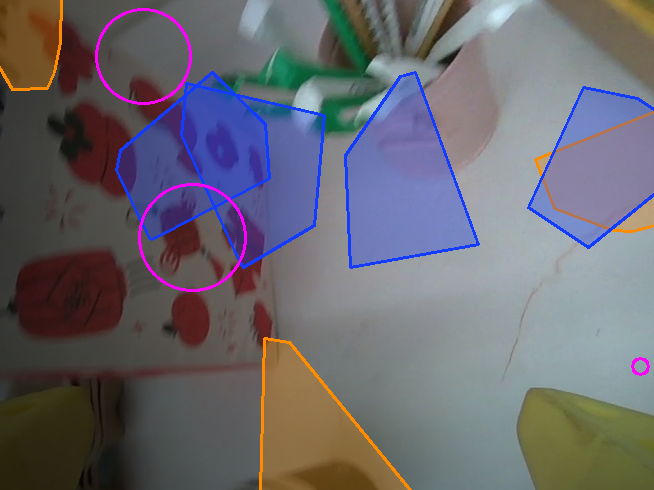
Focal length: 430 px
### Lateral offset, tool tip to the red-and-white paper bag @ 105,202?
Left: 112 mm

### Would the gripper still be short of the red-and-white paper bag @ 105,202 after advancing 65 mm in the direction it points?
Yep

